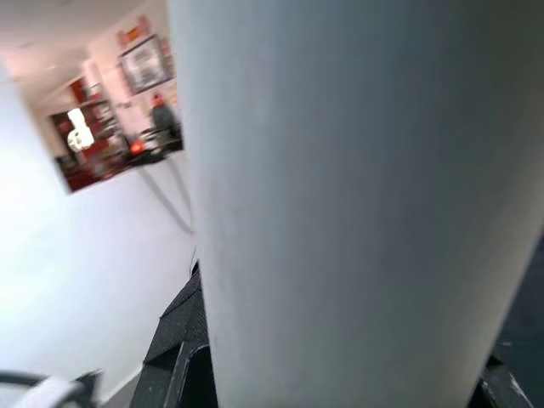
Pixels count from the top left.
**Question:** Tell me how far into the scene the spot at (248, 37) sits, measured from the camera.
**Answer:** 4.1 centimetres.

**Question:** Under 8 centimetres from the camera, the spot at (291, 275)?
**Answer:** Yes.

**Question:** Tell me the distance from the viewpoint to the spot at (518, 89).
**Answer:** 3.9 centimetres.

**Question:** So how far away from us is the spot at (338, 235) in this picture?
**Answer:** 4.5 centimetres.

